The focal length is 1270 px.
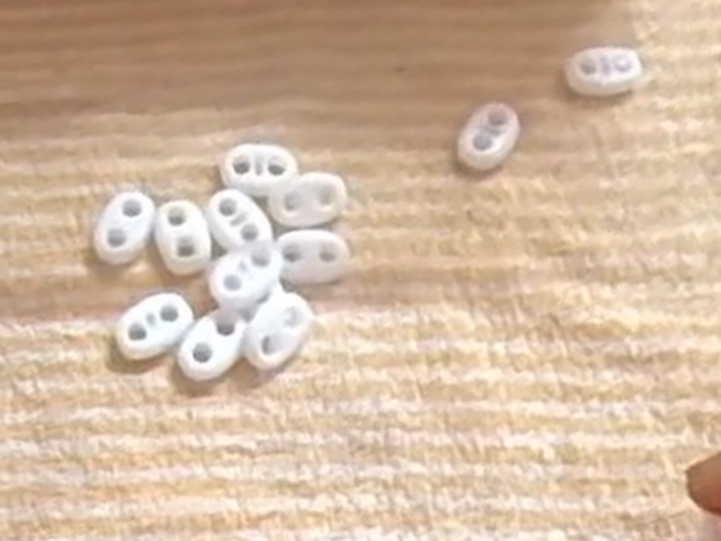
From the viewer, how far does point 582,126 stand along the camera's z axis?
39.3 cm

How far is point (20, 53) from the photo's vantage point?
15.08 inches

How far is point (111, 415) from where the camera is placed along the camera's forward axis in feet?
1.127

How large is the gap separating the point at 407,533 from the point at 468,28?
6.31 inches

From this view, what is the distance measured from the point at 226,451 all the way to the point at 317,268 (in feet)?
0.193

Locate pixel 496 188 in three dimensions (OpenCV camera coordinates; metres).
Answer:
(0.038, -0.024, 0.383)

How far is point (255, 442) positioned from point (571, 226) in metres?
0.111

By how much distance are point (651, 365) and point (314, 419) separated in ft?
0.305

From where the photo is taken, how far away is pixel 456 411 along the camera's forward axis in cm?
35.3

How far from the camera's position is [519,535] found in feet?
1.118

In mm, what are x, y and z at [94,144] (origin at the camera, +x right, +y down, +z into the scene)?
(-80, -38, 376)

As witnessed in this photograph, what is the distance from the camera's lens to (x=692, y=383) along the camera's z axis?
36.1 centimetres

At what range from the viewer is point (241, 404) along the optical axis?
349 mm

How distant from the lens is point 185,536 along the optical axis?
0.332 meters

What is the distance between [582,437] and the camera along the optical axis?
35.3 centimetres

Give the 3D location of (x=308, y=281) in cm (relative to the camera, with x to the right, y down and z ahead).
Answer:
(-1.6, 0.3, 36.2)

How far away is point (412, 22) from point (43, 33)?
0.116m

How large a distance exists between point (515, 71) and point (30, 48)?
0.491ft

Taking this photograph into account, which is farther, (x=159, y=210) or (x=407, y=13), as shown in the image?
(x=407, y=13)
